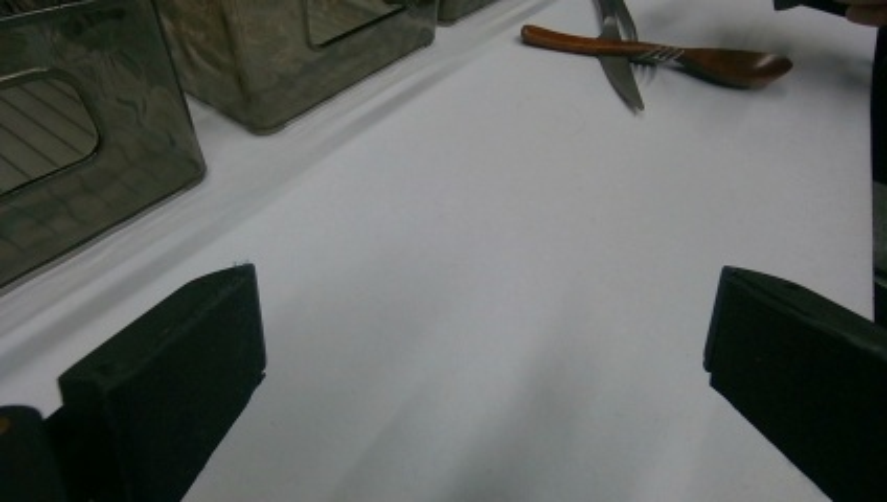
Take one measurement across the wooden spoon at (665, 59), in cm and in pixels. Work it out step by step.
Actual size ≈ 17.2 cm
Endpoints: (526, 43), (784, 74)
Apparent size = √((784 - 526)² + (74 - 43)²) = 260 px
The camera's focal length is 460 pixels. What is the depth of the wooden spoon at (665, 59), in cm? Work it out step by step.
Depth = focal length · actual size / apparent size = 460 · 17.2 / 260 = 30.4 cm
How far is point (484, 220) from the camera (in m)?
0.198
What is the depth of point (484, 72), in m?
0.286
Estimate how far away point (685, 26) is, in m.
0.371
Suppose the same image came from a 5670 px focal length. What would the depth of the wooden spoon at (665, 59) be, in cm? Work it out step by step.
Depth = focal length · actual size / apparent size = 5670 · 17.2 / 260 = 375.1 cm
